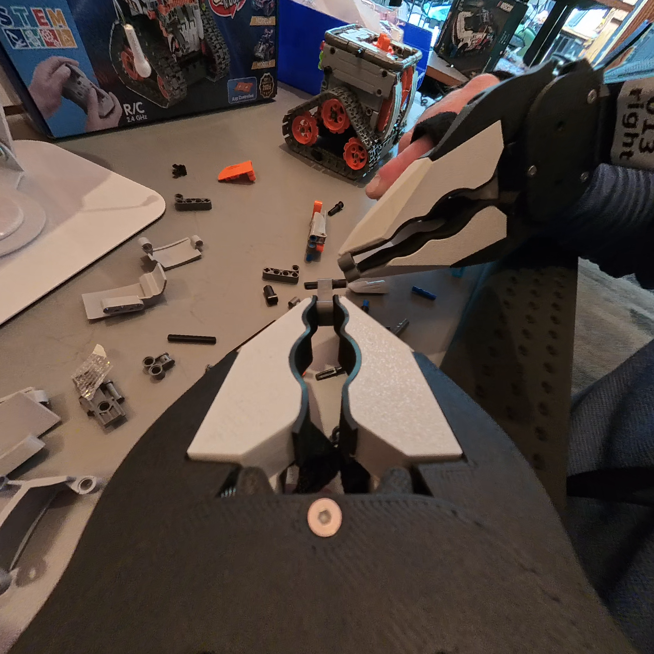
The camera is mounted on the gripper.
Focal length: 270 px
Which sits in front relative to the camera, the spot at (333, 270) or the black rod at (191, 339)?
black rod at (191, 339)
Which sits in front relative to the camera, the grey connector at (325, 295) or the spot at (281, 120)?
grey connector at (325, 295)
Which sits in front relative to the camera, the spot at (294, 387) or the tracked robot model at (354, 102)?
spot at (294, 387)
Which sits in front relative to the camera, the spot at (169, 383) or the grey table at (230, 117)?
spot at (169, 383)
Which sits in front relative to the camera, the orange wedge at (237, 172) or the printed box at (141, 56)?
printed box
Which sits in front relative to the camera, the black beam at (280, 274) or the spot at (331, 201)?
black beam at (280, 274)
